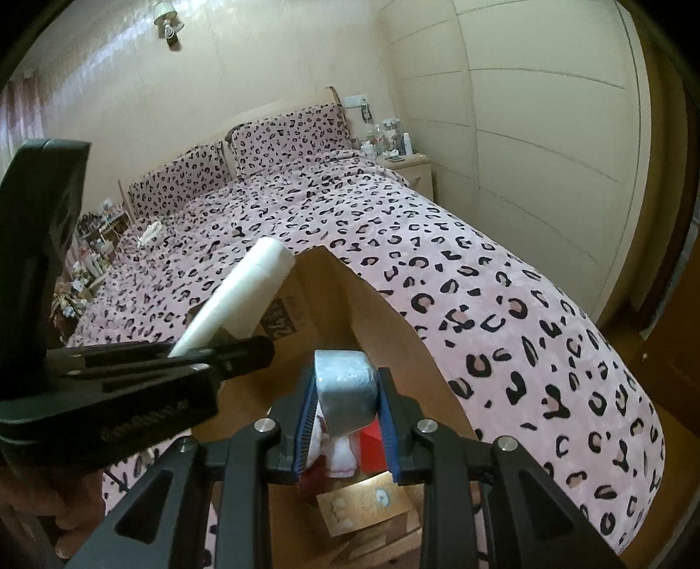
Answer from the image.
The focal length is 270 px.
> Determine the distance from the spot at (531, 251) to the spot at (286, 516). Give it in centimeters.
120.2 cm
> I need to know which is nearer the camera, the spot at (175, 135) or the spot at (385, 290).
the spot at (385, 290)
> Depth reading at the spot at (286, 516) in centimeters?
17.4 cm
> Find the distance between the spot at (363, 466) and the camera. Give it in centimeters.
21.9 cm
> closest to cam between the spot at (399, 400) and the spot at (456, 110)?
the spot at (399, 400)
